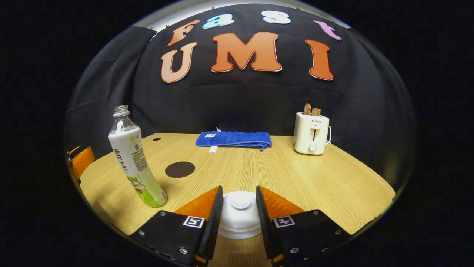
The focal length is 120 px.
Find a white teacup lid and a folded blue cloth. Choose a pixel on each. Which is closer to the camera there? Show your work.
White teacup lid: pixel (239, 211), depth ≈ 11.6 cm
Folded blue cloth: pixel (233, 139), depth ≈ 52.3 cm
Depths: 11.6 < 52.3
Answer: white teacup lid
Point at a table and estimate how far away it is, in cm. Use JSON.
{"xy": [296, 178], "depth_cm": 27.1}
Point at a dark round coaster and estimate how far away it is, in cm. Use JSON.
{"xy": [180, 169], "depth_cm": 31.5}
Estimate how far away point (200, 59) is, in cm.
50.9
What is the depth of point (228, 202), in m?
0.136
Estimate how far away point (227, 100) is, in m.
0.607
